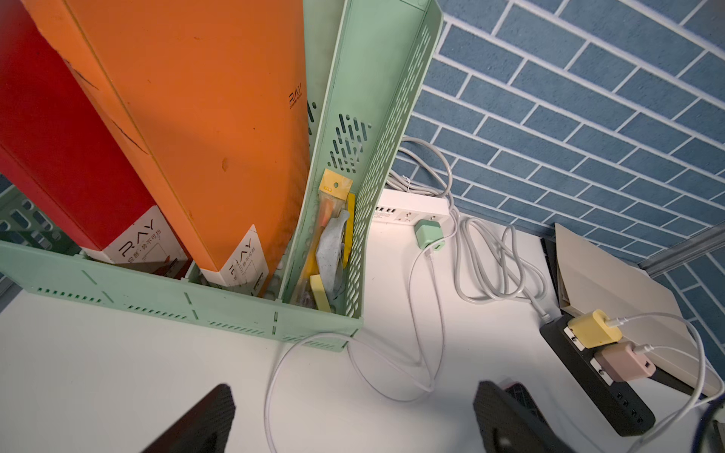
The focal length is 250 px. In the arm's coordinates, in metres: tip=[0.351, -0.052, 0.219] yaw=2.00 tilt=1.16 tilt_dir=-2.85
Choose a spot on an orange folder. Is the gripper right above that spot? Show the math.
Orange folder: pixel (190, 73)
Where the gripper would land: (289, 430)
Error right in the image ~ -0.109 m
Error up in the image ~ 0.151 m
Image right, in the arm's axes = (cos(yaw), sin(yaw)) = (cos(2.00), sin(2.00)) = (-0.416, 0.909)
Image up, in the arm's axes = (-sin(yaw), cos(yaw)) = (-0.909, -0.416)
Move = error right * image right + error up * image up = -0.109 * (-0.416, 0.909) + 0.151 * (-0.909, -0.416) = (-0.092, -0.162) m
Goal = tip + move = (0.351, -0.052) + (-0.092, -0.162) = (0.259, -0.214) m
Distance to move = sqrt((-0.092)**2 + (-0.162)**2) = 0.186 m
Lined up (within 0.02 m)? 0.186 >= 0.02, so no
